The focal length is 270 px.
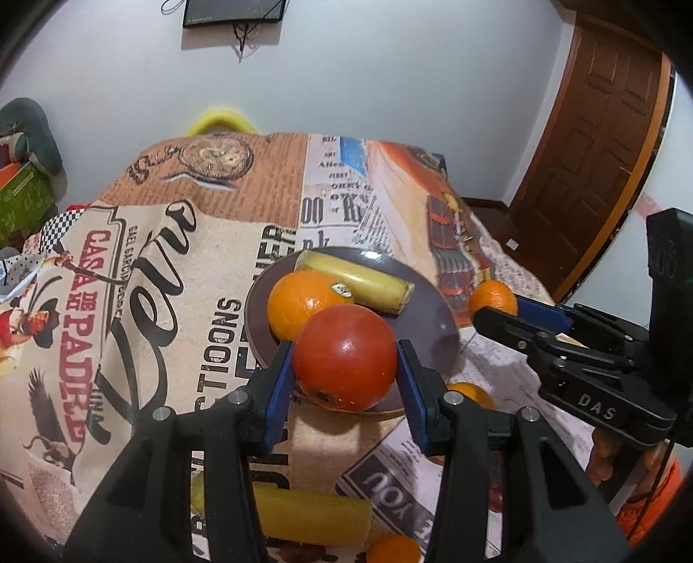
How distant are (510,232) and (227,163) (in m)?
1.983

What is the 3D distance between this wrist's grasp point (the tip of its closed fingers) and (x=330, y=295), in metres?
0.062

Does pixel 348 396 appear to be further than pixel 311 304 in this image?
No

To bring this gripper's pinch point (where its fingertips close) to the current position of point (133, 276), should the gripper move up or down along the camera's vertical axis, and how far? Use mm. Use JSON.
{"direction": "up", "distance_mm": 37}

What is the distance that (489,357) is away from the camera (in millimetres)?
234

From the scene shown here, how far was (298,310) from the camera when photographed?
178 mm

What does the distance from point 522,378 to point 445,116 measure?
1488mm

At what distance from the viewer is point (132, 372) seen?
0.495 feet

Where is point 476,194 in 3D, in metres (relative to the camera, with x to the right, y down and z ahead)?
(0.987, -0.649, 1.796)

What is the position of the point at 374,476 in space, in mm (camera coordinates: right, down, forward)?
(19, 136, 147)

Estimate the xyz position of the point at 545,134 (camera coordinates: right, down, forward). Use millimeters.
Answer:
(1477, -1076, 1354)

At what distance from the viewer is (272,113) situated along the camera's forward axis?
0.976 metres

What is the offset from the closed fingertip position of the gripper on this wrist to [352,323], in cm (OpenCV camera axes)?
(0.3, -1.7, -2.6)

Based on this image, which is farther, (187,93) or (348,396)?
(187,93)

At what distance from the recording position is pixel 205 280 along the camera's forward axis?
241 mm

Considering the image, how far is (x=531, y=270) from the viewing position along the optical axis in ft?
4.788

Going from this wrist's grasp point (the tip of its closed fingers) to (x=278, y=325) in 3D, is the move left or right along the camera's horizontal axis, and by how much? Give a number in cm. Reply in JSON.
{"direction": "left", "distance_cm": 4.8}

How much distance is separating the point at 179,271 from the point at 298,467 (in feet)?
0.698

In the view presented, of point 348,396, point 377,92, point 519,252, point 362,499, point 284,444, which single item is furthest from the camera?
point 519,252

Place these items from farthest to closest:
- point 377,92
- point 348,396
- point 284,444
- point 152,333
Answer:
point 377,92 > point 152,333 > point 284,444 > point 348,396

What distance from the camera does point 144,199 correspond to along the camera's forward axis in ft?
0.895

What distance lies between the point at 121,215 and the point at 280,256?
0.237m

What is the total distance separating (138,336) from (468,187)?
1.997 meters

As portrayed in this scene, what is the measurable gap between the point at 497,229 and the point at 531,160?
26.15 inches

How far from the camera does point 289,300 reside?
180 mm

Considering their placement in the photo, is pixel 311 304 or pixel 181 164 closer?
pixel 311 304

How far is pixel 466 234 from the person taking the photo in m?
0.398
